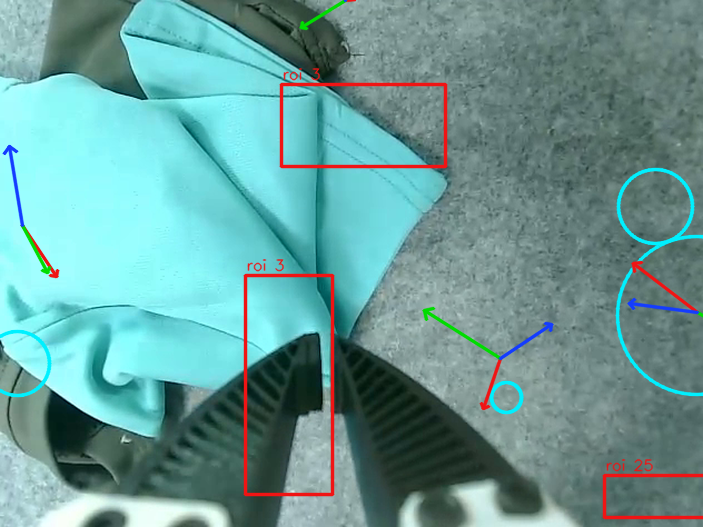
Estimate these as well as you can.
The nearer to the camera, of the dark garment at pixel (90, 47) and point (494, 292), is the dark garment at pixel (90, 47).
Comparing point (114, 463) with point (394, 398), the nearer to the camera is point (394, 398).
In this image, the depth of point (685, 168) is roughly 22 cm.
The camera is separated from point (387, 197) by 21 cm.
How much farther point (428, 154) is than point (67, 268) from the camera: 4 cm.
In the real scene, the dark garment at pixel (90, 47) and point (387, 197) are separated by 13 cm, point to point.
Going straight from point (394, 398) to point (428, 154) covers 14 cm.
